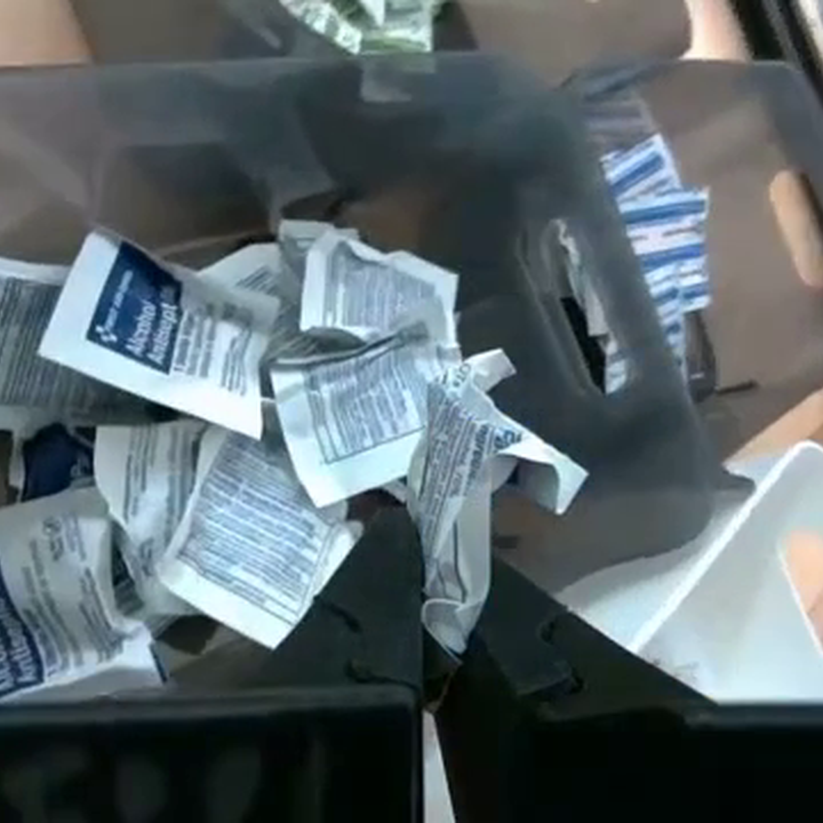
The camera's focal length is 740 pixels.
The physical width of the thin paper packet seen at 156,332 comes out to 4.5 centimetres.
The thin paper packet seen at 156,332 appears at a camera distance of 16.6 centimetres.
